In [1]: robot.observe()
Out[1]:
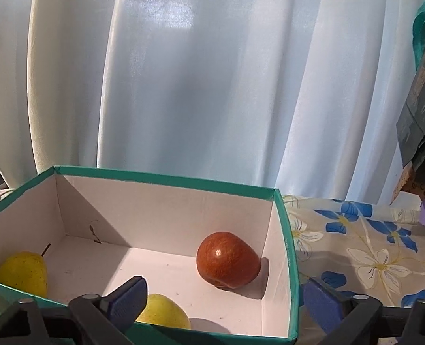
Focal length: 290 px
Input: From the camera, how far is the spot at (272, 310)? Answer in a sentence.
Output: In camera coordinates, the spot at (272, 310) has a depth of 23.2 centimetres.
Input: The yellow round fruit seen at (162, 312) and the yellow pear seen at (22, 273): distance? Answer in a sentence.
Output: The direct distance between the yellow round fruit seen at (162, 312) and the yellow pear seen at (22, 273) works out to 15.1 centimetres.
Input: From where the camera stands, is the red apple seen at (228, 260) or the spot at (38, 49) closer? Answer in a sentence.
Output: Of the two, the red apple seen at (228, 260) and the spot at (38, 49), the one nearest the camera is the red apple seen at (228, 260).
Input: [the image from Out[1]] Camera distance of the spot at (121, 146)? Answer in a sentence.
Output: The picture puts the spot at (121, 146) at a depth of 51.4 centimetres.
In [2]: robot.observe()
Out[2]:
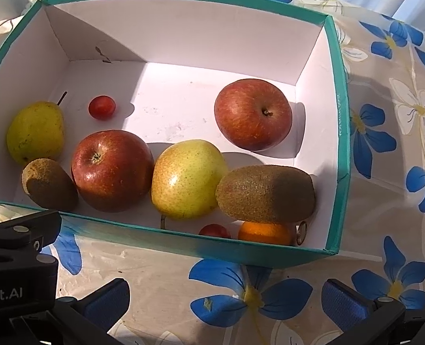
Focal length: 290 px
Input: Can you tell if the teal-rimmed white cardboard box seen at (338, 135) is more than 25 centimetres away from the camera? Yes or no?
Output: no
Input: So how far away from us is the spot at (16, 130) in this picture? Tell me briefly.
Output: The spot at (16, 130) is at a depth of 22.6 centimetres.
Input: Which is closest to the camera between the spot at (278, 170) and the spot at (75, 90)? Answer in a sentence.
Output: Of the spot at (278, 170) and the spot at (75, 90), the one in front from the camera's view is the spot at (278, 170).
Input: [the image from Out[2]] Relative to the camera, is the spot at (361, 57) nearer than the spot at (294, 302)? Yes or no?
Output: no
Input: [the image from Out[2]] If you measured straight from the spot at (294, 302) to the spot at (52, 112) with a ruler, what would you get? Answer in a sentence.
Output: As the crow flies, the spot at (294, 302) to the spot at (52, 112) is 28.3 centimetres.
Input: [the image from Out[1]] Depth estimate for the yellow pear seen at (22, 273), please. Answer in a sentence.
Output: The yellow pear seen at (22, 273) has a depth from the camera of 23.2 centimetres.
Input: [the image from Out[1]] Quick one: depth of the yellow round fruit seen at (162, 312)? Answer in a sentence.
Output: The z-distance from the camera to the yellow round fruit seen at (162, 312) is 20.9 centimetres.
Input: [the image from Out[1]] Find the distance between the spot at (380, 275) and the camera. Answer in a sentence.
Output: The distance from the camera to the spot at (380, 275) is 34.3 centimetres.
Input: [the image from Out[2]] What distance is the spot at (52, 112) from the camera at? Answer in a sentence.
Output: The distance from the camera to the spot at (52, 112) is 24.9 centimetres.
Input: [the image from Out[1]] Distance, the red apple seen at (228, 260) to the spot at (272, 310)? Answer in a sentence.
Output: Between the red apple seen at (228, 260) and the spot at (272, 310), the distance is 7.0 centimetres.
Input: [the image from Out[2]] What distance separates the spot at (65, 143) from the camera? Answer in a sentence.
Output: In camera coordinates, the spot at (65, 143) has a depth of 28.1 centimetres.
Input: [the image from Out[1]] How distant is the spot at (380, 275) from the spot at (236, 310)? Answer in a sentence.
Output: As the crow flies, the spot at (236, 310) to the spot at (380, 275) is 21.8 centimetres.
